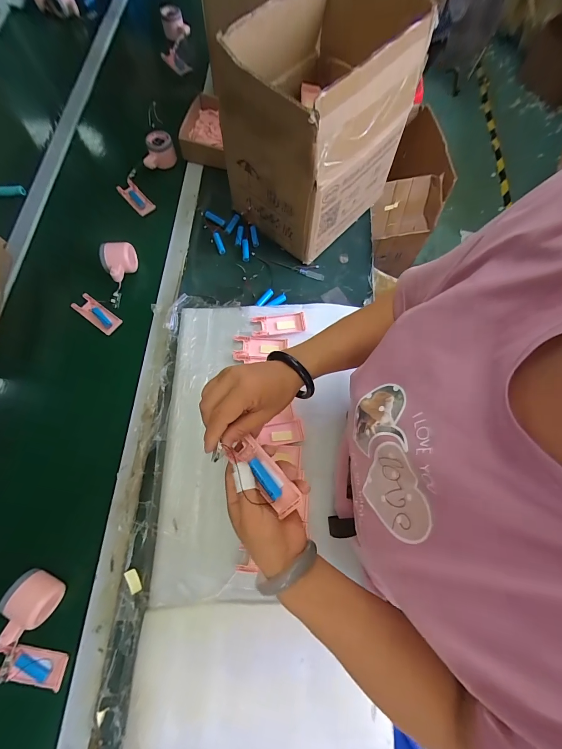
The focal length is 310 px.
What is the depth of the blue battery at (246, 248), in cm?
67.1
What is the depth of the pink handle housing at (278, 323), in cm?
60.2
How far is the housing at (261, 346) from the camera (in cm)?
58.7
